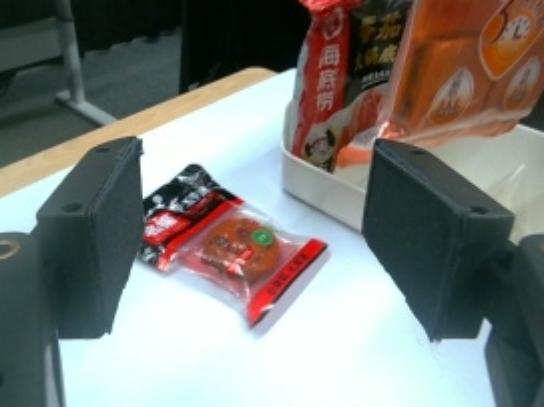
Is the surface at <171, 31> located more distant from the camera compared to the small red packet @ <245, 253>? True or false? true
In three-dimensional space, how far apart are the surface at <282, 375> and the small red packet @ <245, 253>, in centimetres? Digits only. 9.4
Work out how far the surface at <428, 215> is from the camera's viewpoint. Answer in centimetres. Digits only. 8.7
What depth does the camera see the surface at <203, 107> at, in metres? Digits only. 0.578
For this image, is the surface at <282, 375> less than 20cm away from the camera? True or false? false
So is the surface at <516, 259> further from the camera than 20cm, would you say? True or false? false
